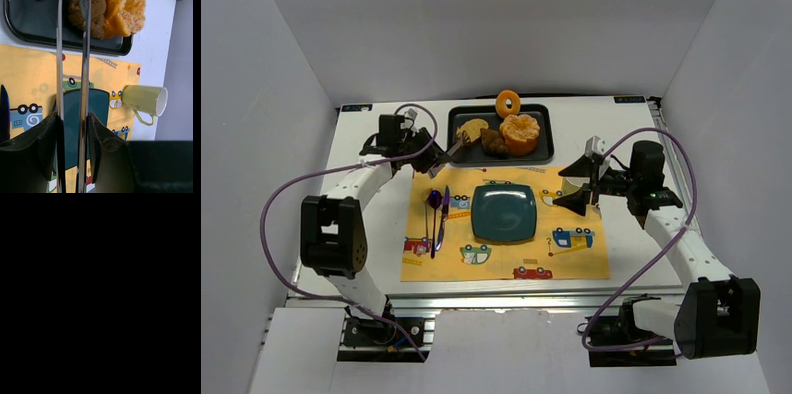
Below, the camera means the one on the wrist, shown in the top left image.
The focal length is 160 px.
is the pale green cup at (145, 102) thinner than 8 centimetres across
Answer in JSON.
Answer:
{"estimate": false}
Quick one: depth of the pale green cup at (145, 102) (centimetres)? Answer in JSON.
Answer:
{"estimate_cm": 43.3}
